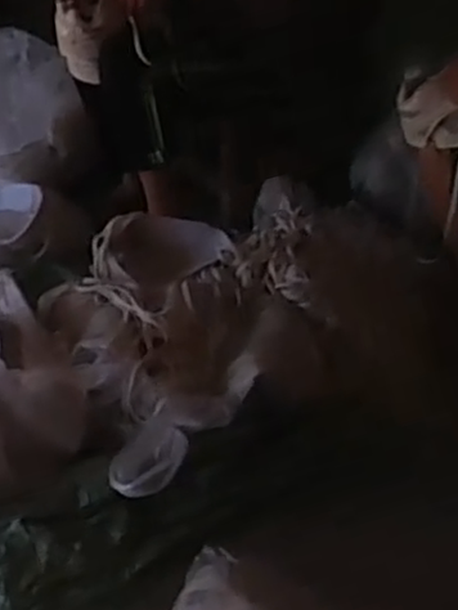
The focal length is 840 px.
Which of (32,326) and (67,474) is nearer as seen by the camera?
(67,474)

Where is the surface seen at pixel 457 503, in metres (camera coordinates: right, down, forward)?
(0.317, 0.276, 1.154)

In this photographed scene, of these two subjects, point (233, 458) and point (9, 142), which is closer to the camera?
point (233, 458)

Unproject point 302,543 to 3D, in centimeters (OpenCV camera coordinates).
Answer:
(10.9, 35.2, 121.3)

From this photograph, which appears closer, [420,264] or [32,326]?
[32,326]

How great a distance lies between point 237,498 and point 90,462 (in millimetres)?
229

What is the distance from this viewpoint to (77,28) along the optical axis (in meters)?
1.647

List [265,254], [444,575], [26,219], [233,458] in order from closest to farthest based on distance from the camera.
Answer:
[444,575] < [233,458] < [265,254] < [26,219]

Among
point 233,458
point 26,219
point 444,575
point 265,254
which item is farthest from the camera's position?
point 26,219

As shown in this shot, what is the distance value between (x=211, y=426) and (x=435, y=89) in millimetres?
635

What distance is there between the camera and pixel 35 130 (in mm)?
2051

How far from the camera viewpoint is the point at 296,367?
135.5cm

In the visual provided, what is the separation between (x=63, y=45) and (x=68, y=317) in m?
0.571

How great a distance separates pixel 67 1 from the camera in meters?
1.642

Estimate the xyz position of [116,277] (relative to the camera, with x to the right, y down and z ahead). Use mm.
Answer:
(-198, -47, 1486)

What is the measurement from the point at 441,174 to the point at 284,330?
1.198ft

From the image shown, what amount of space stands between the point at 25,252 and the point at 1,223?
117 mm

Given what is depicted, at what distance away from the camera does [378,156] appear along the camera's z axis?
2.014m

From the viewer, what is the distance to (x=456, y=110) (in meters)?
1.372

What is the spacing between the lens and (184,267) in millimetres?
1479

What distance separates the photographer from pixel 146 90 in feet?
5.499

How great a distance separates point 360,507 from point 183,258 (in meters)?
0.531

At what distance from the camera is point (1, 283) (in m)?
1.394
